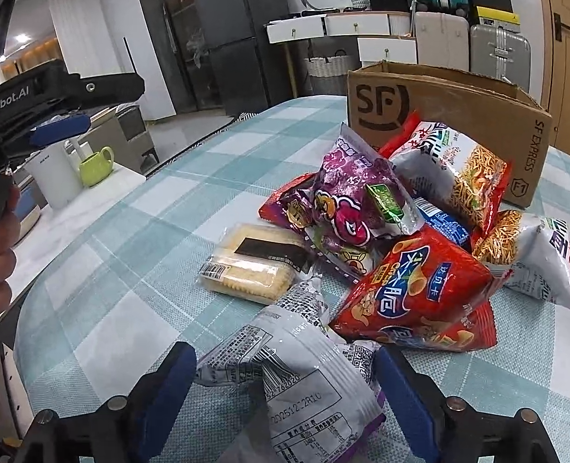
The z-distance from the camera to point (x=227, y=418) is fourteen centimetres.
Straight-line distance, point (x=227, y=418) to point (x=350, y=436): nine centimetres.
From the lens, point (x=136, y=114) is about one hundred eighty-six centimetres away.
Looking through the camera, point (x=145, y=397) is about seven centimetres away.
